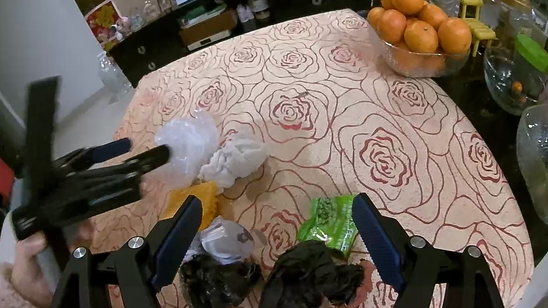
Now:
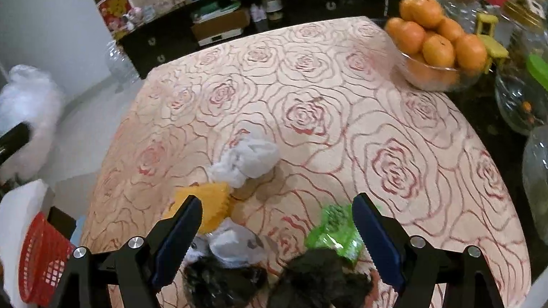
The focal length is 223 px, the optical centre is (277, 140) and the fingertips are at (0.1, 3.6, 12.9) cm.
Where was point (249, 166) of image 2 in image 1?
[237, 166]
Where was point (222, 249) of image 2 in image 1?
[214, 247]
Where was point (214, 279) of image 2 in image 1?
[209, 276]
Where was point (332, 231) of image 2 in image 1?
[322, 224]
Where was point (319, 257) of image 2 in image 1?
[305, 250]
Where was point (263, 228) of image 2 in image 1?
[255, 224]
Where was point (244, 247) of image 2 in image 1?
[235, 243]
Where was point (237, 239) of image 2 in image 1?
[228, 236]
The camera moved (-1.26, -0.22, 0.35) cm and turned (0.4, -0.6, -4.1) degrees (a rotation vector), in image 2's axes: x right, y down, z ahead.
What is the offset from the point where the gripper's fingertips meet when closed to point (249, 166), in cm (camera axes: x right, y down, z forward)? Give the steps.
Same point in image 1: (237, 166)
Lens distortion: small
With the camera's turn undone = (237, 166) rotated by (-0.4, 0.6, 4.1) degrees = (238, 165)
Parallax in x = 238 − 249 = -11 px
Pixels from centre = 238 − 277 = -39 px
Depth = (focal length × move right − pixels from centre × move ahead) / parallax = (223 × (-1.26) − (-39) × 0.35) / (-11) = (-280.98 − (-13.65)) / (-11) = -267.33 / (-11) = 24.3 cm
Right of the camera = (x − centre x) × depth / focal length = (249 − 277) × 24.3 / 223 = -3.1 cm
Down from the camera = (y − centre y) × depth / focal length = (166 − 140) × 24.3 / 223 = 2.8 cm
From the fingertips = (right, down, depth) − fingertips = (-3.1, 2.8, 24.3) − (0.1, 3.6, 12.9) = (-3.2, -0.8, 11.4) cm
Is that point where the fingertips would close? no
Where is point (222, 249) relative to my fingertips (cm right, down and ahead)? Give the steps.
Same point in image 1: (214, 247)
Lens distortion: too large to triangulate
Estimated depth ≈ 16.8 cm
Right of the camera ≈ -4.6 cm
Down from the camera ≈ 9.2 cm
From the fingertips = (right, down, depth) − fingertips = (-4.6, 9.2, 16.8) − (0.1, 3.6, 12.9) = (-4.7, 5.6, 3.9) cm
Is that point where the fingertips would close? no
